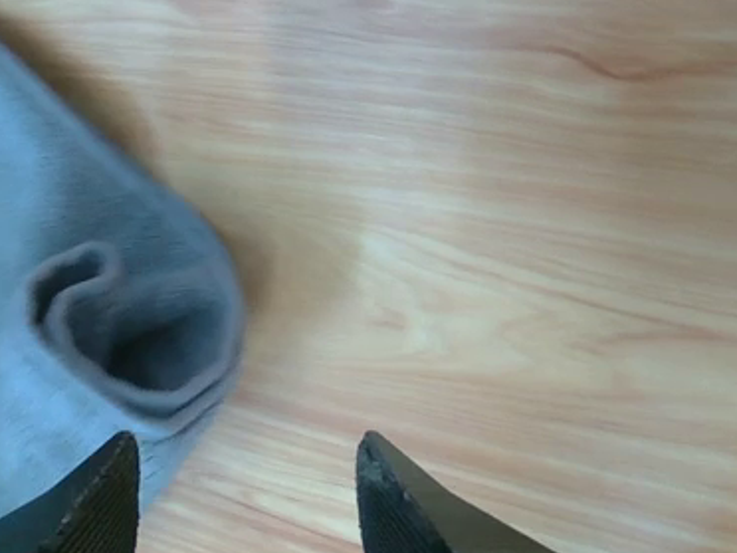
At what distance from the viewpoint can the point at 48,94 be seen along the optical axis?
0.230 m

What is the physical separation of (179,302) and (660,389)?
0.137 meters

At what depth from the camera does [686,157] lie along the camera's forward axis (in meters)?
0.185

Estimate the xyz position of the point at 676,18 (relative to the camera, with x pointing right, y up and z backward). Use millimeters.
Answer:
(63, 53, -173)

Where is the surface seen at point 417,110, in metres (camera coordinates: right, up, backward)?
(0.011, 0.041, -0.200)

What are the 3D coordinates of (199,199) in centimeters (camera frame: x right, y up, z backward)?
(-5.3, 2.4, -23.6)

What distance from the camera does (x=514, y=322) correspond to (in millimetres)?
219

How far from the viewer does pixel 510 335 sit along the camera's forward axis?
0.221 meters

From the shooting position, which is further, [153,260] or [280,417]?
[280,417]

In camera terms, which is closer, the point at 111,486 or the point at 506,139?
the point at 111,486

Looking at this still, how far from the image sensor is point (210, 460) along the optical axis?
0.294m

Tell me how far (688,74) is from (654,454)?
0.340 ft

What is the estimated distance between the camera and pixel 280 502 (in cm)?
29.1

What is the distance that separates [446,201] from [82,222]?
114 millimetres

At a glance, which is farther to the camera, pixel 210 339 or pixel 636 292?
pixel 210 339

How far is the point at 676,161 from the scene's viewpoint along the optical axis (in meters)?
0.185

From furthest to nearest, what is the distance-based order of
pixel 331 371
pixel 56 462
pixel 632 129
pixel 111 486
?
1. pixel 331 371
2. pixel 56 462
3. pixel 632 129
4. pixel 111 486

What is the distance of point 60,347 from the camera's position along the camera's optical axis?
205 mm

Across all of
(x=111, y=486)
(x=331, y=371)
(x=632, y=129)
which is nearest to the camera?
(x=111, y=486)

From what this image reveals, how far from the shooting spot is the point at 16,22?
0.229m

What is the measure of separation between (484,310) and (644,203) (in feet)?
0.165

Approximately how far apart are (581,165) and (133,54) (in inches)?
4.99

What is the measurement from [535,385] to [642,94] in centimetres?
8.4
